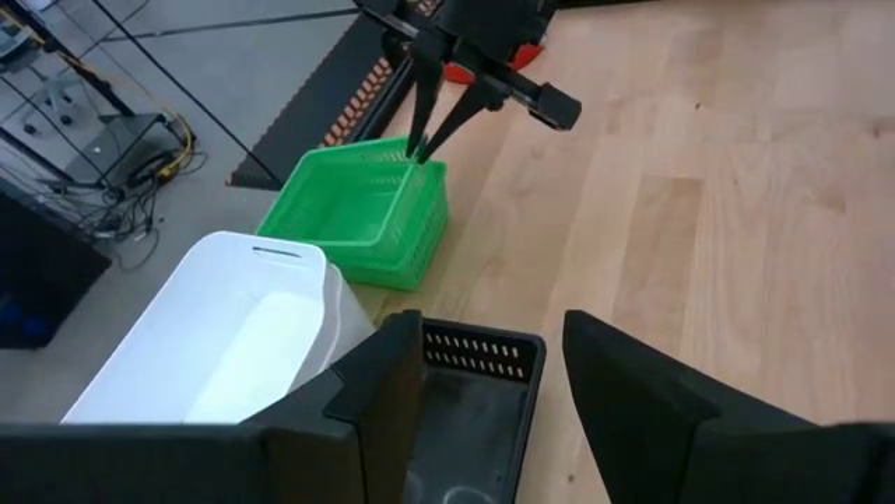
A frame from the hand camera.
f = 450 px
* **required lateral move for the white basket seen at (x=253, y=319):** Left
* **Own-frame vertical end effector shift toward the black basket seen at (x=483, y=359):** Down
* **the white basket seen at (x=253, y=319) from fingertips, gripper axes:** 7.5 inches to the left, 5.5 inches down, 10.6 inches forward
